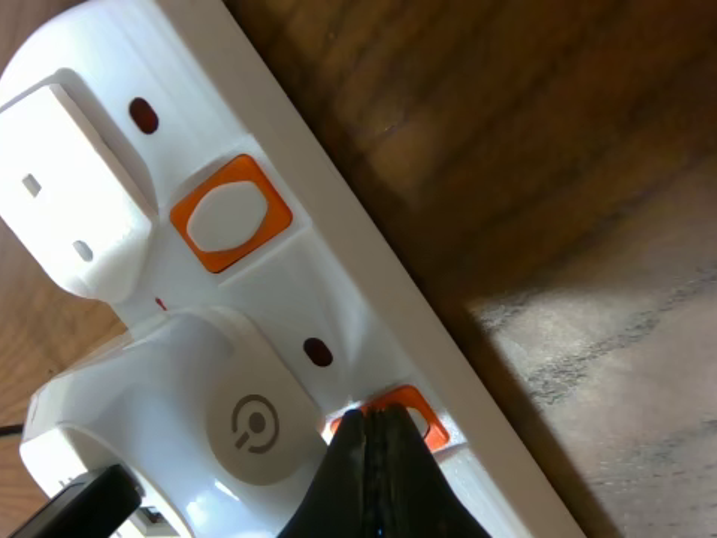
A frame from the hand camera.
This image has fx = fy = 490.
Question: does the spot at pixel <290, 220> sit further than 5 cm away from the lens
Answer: yep

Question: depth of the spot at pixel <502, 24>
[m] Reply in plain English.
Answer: Relative to the camera, the spot at pixel <502, 24> sits at a depth of 0.08 m.

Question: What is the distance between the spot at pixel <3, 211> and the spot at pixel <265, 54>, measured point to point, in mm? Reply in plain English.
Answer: Measured point to point, the spot at pixel <3, 211> and the spot at pixel <265, 54> are 74 mm apart.

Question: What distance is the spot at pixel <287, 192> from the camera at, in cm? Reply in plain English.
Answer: The spot at pixel <287, 192> appears at a camera distance of 9 cm.

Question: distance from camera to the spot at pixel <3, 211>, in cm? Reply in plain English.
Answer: In camera coordinates, the spot at pixel <3, 211> has a depth of 11 cm.

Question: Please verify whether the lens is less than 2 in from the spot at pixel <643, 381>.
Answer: nope

